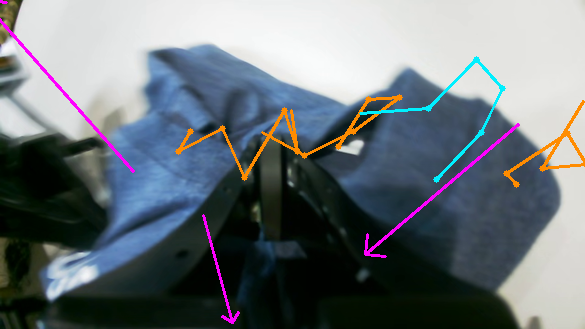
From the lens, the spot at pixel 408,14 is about 12.5cm away.
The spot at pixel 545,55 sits 10.2cm from the camera.
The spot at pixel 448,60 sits 11.5cm from the camera.
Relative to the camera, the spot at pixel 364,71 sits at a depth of 13.1cm.
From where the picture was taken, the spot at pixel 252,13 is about 16.5cm away.
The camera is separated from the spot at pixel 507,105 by 10.4cm.
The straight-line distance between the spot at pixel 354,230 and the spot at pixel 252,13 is 16.0cm.
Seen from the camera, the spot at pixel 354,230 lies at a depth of 6.4cm.
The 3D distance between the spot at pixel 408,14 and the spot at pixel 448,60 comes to 3.2cm.
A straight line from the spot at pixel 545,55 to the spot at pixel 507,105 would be 2.5cm long.
